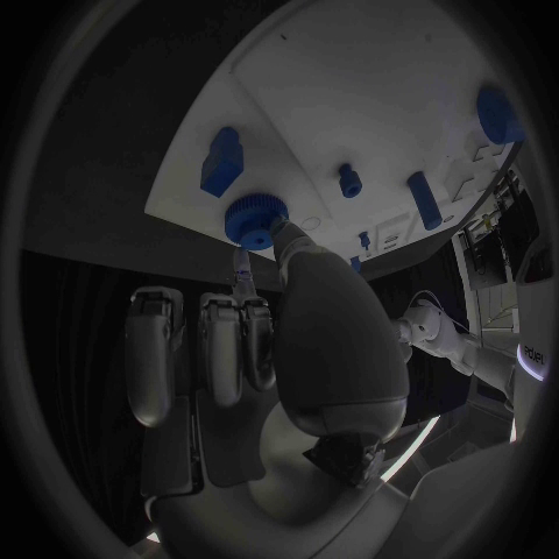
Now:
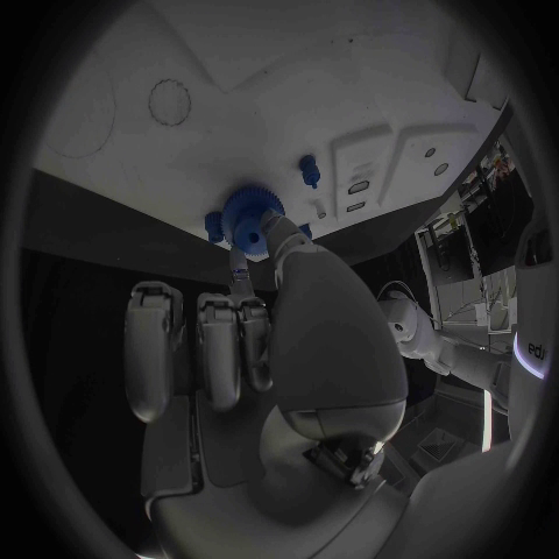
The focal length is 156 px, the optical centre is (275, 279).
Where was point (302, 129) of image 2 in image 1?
[363, 225]
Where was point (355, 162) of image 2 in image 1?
[389, 232]
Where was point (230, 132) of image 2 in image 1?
[331, 230]
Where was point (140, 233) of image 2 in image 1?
[255, 266]
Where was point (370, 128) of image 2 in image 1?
[398, 216]
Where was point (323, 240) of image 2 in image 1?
[366, 262]
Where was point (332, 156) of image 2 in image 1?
[376, 230]
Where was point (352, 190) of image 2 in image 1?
[387, 241]
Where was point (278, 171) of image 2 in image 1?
[348, 239]
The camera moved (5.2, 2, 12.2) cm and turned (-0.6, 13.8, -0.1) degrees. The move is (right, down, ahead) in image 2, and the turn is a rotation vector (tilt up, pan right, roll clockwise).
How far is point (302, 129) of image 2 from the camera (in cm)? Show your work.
In image 1: (363, 225)
Lens distortion: too large to triangulate
Depth by eye ≈ 8.6 cm
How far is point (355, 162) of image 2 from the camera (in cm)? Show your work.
In image 1: (389, 232)
Lens distortion: too large to triangulate
Depth by eye ≈ 10.8 cm
